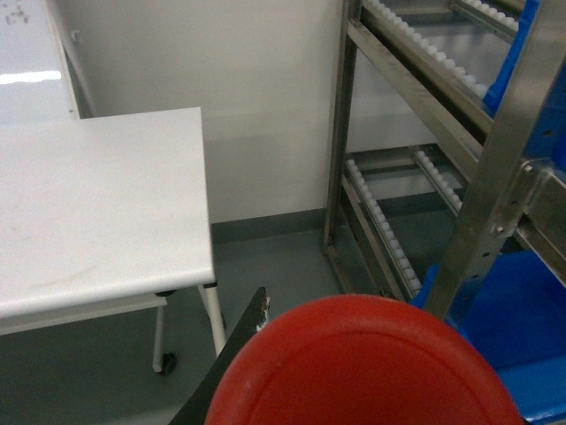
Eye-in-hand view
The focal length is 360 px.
1. Give the depth of the surface at <484, 115> relative to the camera. Reply in plain English.
That's 54.3 cm.
2. From where this photo was taken, how far away is the surface at <325, 266>? Reply in plain English.
137.5 cm, roughly.
3. Give me the range from the camera to the surface at <58, 18>. Reply in plain English.
The camera is 68.9 cm from the surface at <58, 18>.
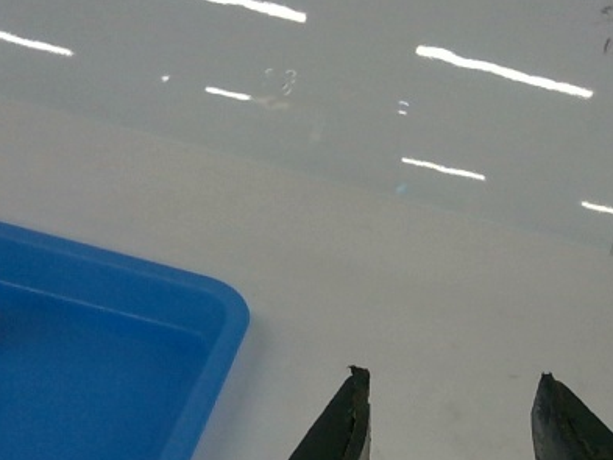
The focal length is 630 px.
4. Give the depth of the surface at <510, 250> relative to the camera. Reply in plain English.
That's 56.4 cm.
5. From where this photo was taken, how far away is the surface at <445, 261>? Reply in plain English.
53.1 cm, roughly.
6. Give me the range from the camera to the surface at <462, 127>. Reply in plain English.
The camera is 59.6 cm from the surface at <462, 127>.
